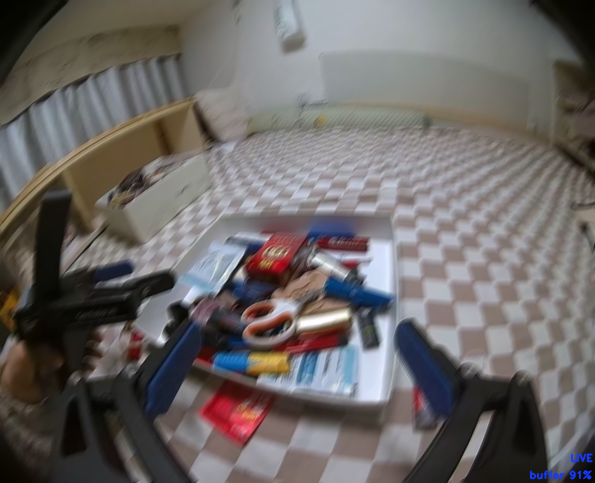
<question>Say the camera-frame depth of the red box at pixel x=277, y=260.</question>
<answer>The z-distance from the camera to the red box at pixel x=277, y=260 is 11.0 inches.</answer>
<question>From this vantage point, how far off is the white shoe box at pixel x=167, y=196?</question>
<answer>The distance between the lens and the white shoe box at pixel x=167, y=196 is 20.2 inches.</answer>
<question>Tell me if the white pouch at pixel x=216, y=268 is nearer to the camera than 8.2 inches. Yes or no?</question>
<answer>no</answer>
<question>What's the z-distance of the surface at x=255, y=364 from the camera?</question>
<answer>From the look of it, the surface at x=255, y=364 is 7.7 inches from the camera.</answer>
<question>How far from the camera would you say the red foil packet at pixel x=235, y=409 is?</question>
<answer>From where the picture was taken, the red foil packet at pixel x=235, y=409 is about 7.4 inches away.</answer>
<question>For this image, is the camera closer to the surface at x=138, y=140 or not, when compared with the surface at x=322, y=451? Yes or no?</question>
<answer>no</answer>
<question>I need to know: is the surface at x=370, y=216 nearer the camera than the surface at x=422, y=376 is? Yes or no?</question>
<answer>no</answer>
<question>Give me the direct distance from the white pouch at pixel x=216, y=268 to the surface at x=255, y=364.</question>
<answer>Measured in 3D, the distance from the white pouch at pixel x=216, y=268 to the surface at x=255, y=364 is 6.1 inches.</answer>
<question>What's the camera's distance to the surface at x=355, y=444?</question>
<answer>The surface at x=355, y=444 sits 5.8 inches from the camera.</answer>
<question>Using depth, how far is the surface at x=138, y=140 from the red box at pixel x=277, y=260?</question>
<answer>A string stretched from the surface at x=138, y=140 to the red box at pixel x=277, y=260 would measure 43.9 inches.</answer>
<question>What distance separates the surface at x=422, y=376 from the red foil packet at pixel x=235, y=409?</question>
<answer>The estimated distance from the red foil packet at pixel x=235, y=409 to the surface at x=422, y=376 is 7.6 inches.</answer>
